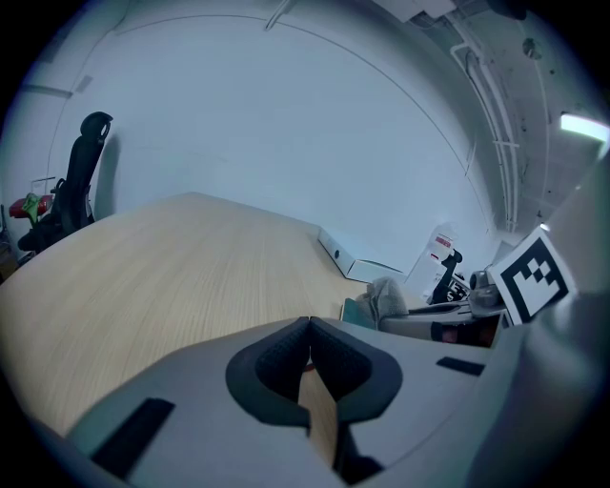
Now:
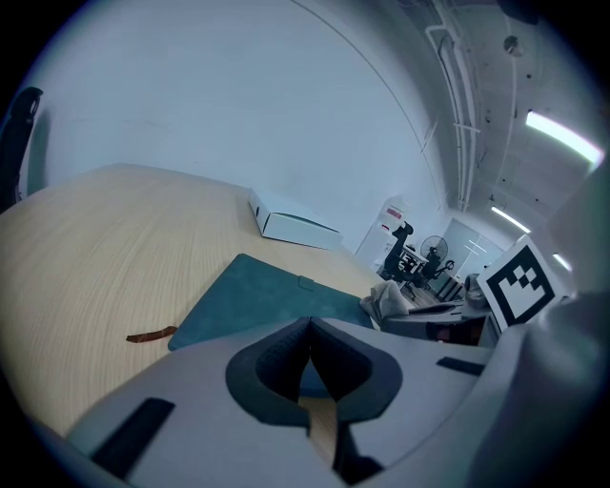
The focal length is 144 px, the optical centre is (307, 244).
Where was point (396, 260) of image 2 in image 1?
[444, 291]
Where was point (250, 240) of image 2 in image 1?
[339, 282]
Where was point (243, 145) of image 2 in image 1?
[305, 184]
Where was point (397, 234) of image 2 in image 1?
[447, 264]
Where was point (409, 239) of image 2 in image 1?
[458, 267]
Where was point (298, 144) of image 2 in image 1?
[353, 182]
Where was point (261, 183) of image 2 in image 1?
[320, 218]
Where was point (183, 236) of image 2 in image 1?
[293, 280]
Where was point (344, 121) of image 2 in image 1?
[392, 156]
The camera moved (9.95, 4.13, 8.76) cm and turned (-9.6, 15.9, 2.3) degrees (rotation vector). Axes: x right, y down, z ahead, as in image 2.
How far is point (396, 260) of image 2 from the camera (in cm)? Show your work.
In image 1: (444, 291)
Lens distortion: too large to triangulate
Depth by eye ~ 201.4 cm
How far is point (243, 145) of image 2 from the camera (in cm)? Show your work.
In image 1: (305, 184)
Lens distortion: too large to triangulate
Depth by eye ~ 68.4 cm
